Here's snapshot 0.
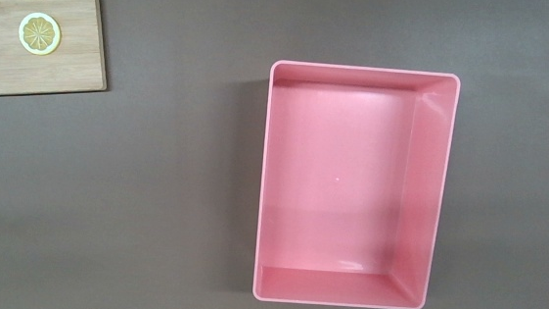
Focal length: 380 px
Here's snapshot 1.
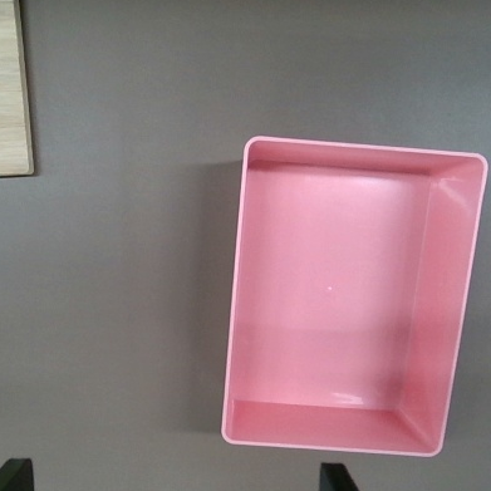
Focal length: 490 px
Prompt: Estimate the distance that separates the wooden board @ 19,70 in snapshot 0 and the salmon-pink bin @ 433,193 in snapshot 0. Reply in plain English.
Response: They're about 62.5 centimetres apart.

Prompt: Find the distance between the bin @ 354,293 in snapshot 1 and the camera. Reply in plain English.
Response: Roughly 59.3 centimetres.

